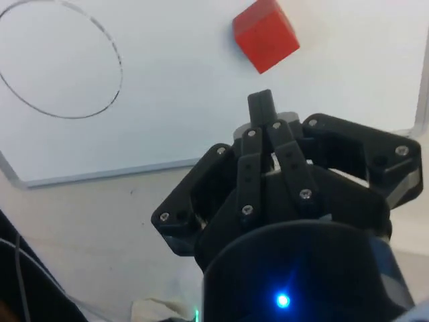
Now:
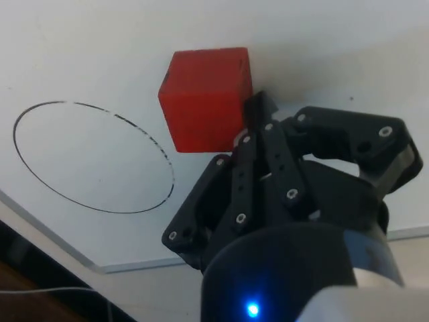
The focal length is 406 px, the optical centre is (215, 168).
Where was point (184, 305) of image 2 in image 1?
[91, 233]
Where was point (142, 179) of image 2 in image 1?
[94, 83]
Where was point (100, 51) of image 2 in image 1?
out of view
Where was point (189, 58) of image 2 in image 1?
out of view
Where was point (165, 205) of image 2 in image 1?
[105, 113]
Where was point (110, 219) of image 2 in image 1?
[52, 124]
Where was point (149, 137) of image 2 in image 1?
[111, 43]
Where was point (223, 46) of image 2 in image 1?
out of view
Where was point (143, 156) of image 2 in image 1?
[101, 61]
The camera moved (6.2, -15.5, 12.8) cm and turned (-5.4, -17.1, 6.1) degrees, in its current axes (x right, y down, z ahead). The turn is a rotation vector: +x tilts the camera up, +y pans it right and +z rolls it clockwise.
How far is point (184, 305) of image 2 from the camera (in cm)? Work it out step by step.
In image 1: (91, 233)
Lens distortion: small
Without the rotation = (91, 233) rotated by (5.4, 17.1, -6.1) degrees = (221, 198)
Disparity in y = 198 - 305 = -107 px
Pixels from centre = 198 - 168 = 30 px
Depth = (focal length · move down - pixels from centre · move ahead) / disparity = (406 · (-15.5) - 30 · 12.8) / (-107) = (-6293 - 384) / (-107) = -6677 / (-107) = 62.4 cm
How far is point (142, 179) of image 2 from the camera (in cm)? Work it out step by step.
In image 1: (94, 83)
Lens distortion: small
Without the rotation = (94, 83) rotated by (5.4, 17.1, -6.1) degrees = (207, 54)
Disparity in y = 54 - 179 = -125 px
Pixels from centre = 54 - 168 = -114 px
Depth = (focal length · move down - pixels from centre · move ahead) / disparity = (406 · (-15.5) - (-114) · 12.8) / (-125) = (-6293 - (-1459.2)) / (-125) = -4833.8 / (-125) = 38.7 cm
